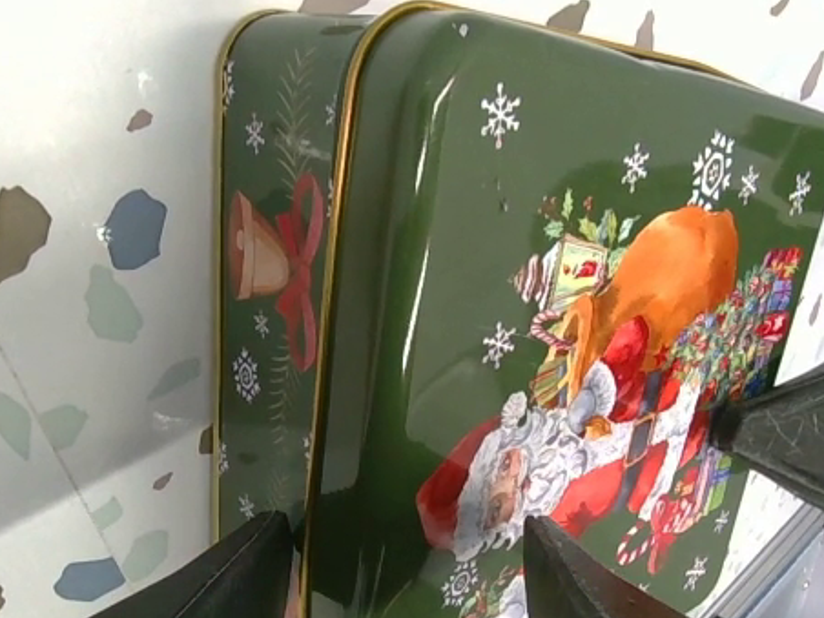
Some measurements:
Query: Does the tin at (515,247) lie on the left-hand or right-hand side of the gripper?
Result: right
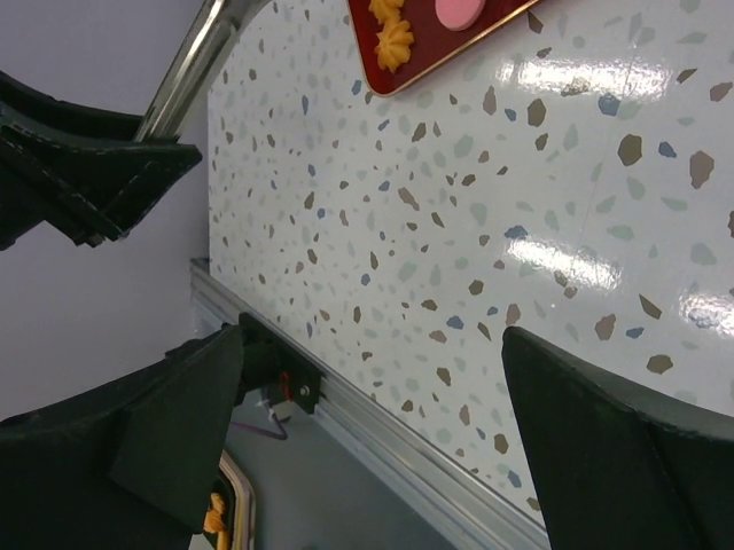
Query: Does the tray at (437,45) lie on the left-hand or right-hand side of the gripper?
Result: right
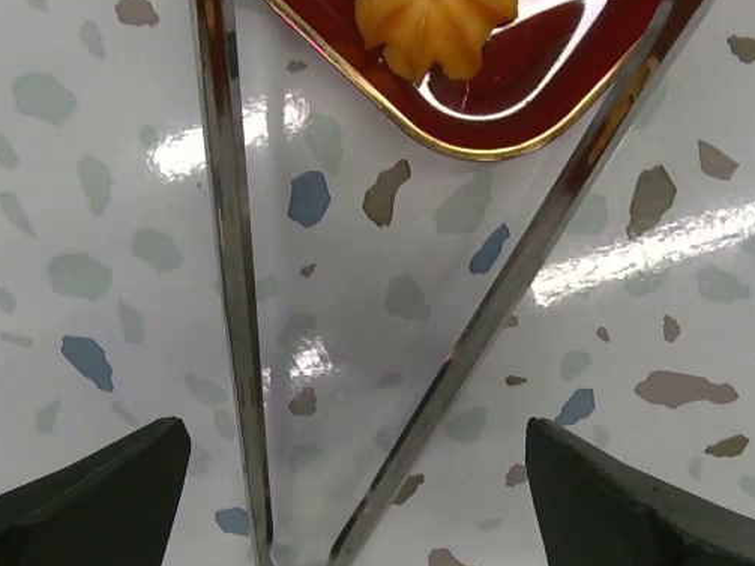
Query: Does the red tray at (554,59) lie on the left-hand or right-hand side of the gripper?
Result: right
